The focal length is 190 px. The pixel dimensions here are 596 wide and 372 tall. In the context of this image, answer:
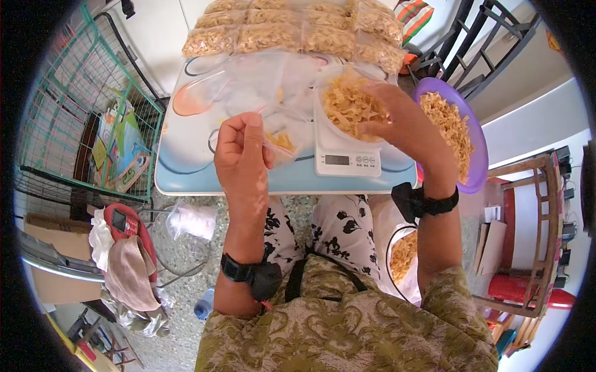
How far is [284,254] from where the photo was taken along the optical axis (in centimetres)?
42.2

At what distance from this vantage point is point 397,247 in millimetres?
601

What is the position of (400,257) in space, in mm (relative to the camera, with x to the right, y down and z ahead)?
(344, 261, 598)

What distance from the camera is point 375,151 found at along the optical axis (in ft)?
1.216

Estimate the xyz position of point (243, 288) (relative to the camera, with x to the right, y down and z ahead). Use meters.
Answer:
(-0.090, 0.148, 0.238)

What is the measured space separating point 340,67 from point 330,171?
0.265m

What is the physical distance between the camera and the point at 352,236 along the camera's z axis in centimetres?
43.2

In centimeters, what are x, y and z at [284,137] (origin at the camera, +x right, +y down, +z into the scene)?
(-3.6, -8.0, 30.9)

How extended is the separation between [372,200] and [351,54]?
0.422 metres

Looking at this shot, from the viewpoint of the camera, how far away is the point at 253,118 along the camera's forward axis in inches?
8.60

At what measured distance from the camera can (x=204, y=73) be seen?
13.81 inches

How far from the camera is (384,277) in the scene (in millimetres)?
465

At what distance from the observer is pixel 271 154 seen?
23.7cm

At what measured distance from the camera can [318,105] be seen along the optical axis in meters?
0.364

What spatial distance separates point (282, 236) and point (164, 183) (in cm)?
28.8

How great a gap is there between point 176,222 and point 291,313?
0.596 m
